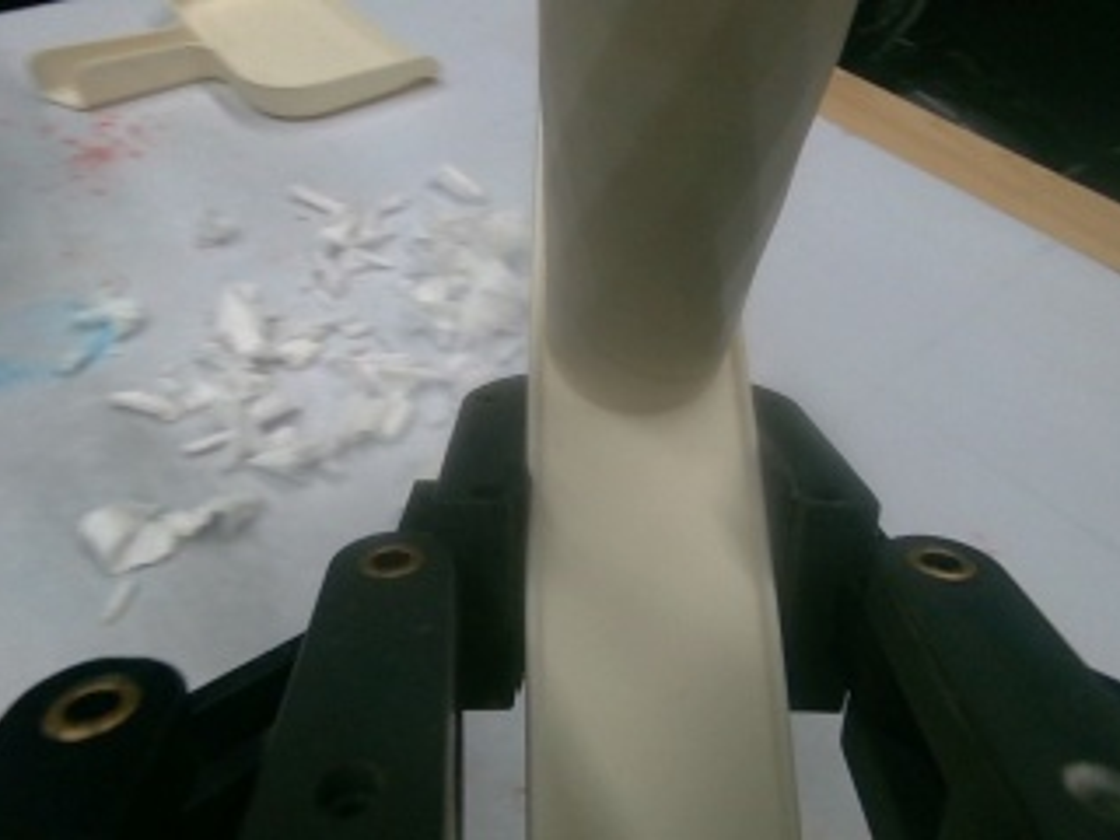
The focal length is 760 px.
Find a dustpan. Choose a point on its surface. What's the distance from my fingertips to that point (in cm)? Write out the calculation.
Where the fingertips would meet: at (622, 464), depth ≈ 11.2 cm
Dustpan: at (299, 54), depth ≈ 43.8 cm
Ahead = object depth − fingertip depth = 43.8 − 11.2 = 32.6 cm
Right of the fingertips ≈ -16.1 cm
Down from the fingertips ≈ -21.8 cm
Total distance = √(ahead² + right² + down²) = √(32.6² + (-16.1)² + (-21.8)²) = 42.4 cm
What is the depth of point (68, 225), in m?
0.33
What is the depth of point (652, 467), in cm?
9.0
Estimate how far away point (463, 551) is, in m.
0.08
